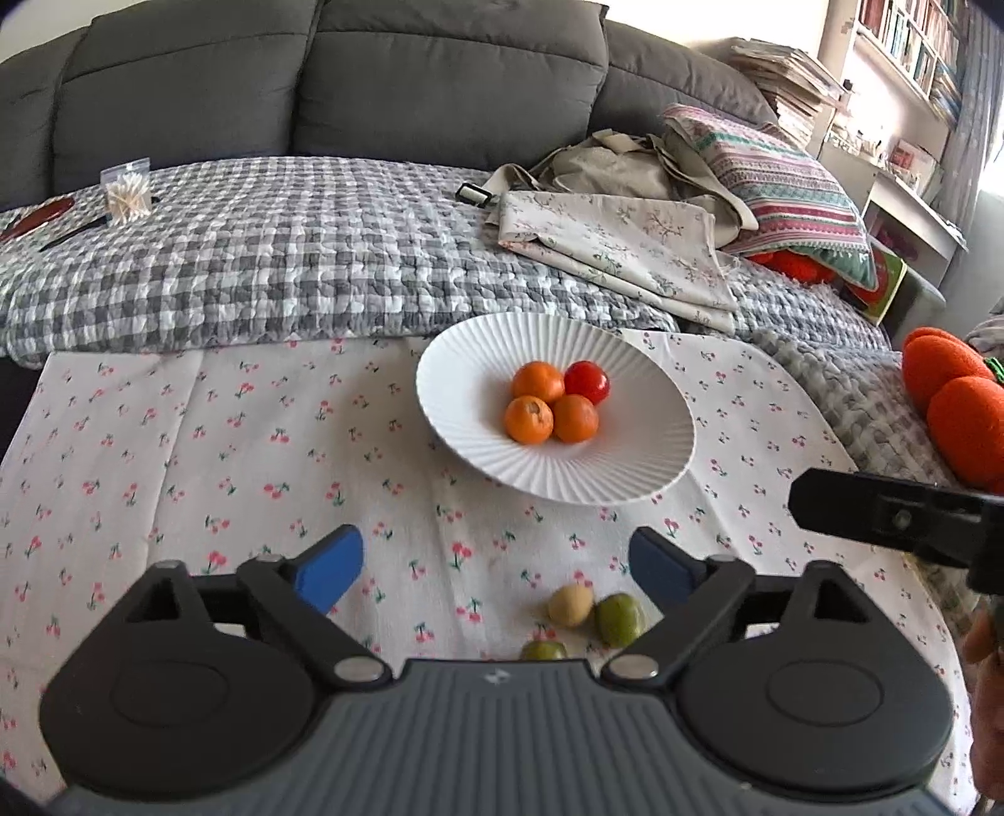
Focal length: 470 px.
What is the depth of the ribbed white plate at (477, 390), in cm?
35.1
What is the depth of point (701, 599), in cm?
7.7
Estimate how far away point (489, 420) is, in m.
0.351
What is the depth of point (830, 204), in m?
0.589
